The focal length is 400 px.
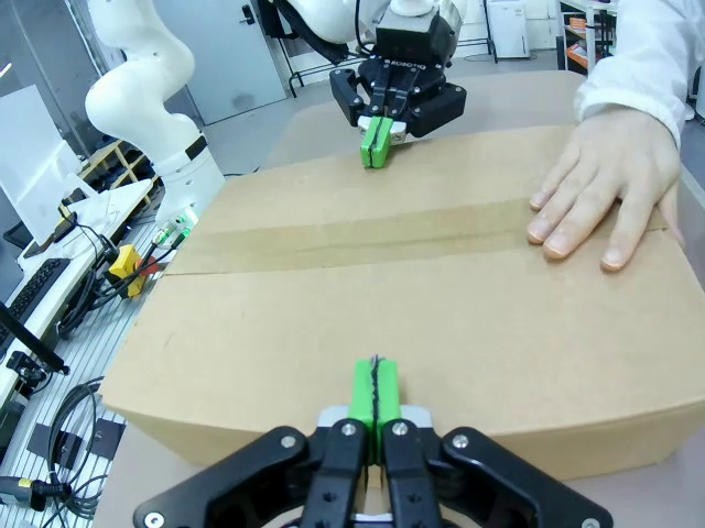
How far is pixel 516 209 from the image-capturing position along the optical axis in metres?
0.204

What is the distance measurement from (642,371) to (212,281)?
228 mm

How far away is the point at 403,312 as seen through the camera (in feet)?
0.570

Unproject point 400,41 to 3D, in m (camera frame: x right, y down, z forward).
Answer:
(0.047, -0.187, 0.278)

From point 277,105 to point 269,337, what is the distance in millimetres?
3277

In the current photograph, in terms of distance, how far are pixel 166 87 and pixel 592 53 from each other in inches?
87.64

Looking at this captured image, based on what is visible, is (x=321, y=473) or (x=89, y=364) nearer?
(x=321, y=473)

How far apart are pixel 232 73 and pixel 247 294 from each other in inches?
133.25

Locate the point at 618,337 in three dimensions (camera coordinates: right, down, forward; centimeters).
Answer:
(10.7, 2.4, 12.8)

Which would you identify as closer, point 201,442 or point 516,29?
point 201,442

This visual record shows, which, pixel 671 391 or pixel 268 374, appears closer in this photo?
pixel 671 391

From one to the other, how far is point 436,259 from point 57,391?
2.430 ft

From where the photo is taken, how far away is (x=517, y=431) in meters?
0.119

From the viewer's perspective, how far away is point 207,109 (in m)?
3.222

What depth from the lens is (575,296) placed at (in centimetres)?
14.9

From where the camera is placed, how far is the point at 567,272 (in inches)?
6.29

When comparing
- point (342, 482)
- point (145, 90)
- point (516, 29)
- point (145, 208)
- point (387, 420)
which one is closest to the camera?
point (342, 482)

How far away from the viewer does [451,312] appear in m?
0.165

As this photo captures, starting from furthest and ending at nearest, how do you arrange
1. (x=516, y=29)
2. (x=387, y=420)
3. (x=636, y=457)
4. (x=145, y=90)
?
(x=516, y=29)
(x=145, y=90)
(x=636, y=457)
(x=387, y=420)

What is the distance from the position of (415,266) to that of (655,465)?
19.2 cm

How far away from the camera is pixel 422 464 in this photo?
83 millimetres

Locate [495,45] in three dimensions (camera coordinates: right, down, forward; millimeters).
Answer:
(1226, -1841, 2662)

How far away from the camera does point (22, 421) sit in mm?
568
